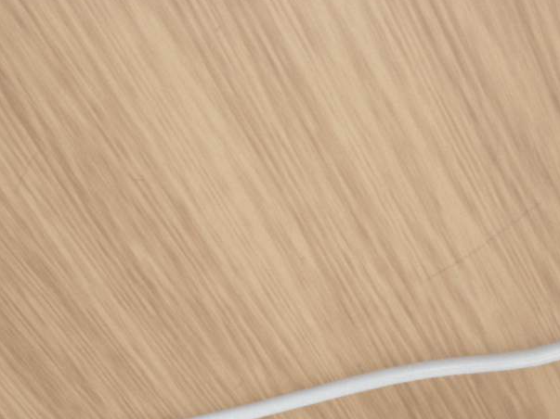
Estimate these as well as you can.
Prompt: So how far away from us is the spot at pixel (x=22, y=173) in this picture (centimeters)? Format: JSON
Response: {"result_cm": 21.6}

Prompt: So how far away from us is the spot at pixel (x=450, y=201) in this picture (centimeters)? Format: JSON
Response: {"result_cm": 18.6}

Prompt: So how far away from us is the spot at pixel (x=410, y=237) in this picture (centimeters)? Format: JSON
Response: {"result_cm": 19.4}

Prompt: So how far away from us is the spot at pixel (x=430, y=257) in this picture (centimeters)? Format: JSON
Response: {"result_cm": 19.5}

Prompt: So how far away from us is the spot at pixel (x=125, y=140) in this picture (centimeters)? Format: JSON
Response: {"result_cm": 20.2}

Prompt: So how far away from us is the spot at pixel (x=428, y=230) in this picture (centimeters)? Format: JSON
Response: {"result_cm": 19.2}

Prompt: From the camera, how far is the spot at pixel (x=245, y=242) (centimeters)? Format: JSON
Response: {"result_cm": 20.8}

